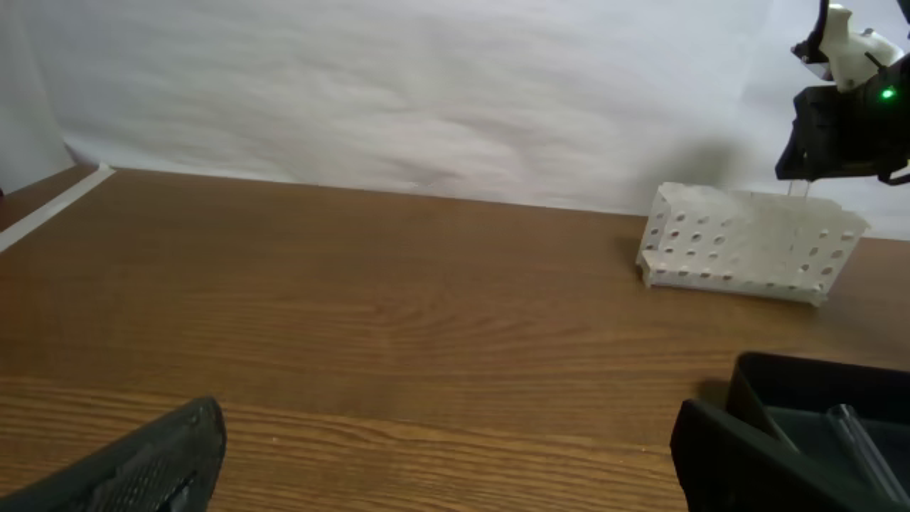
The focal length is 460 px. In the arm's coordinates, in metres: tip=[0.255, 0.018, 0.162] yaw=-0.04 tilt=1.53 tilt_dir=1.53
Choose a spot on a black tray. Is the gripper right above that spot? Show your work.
Black tray: at (796, 387)
Spot straight below the gripper: below the picture
Gap right in the picture ~ 0.253 m
Gap up in the picture ~ 0.192 m
Picture right, in the arm's axes = (cos(yaw), sin(yaw)) = (cos(-0.04), sin(-0.04)) = (0.999, -0.040)
Picture up, in the arm's axes = (-sin(yaw), cos(yaw)) = (0.040, 0.999)
Move = gap right * picture right + gap up * picture up = 0.253 * (0.999, -0.040) + 0.192 * (0.040, 0.999) = (0.260, 0.182) m
New position = tip + move = (0.255, 0.018) + (0.260, 0.182) = (0.515, 0.200) m
Distance to move = sqrt(0.260**2 + 0.182**2) = 0.317 m
Lined up (within 0.02 m)? 0.317 >= 0.02, so no
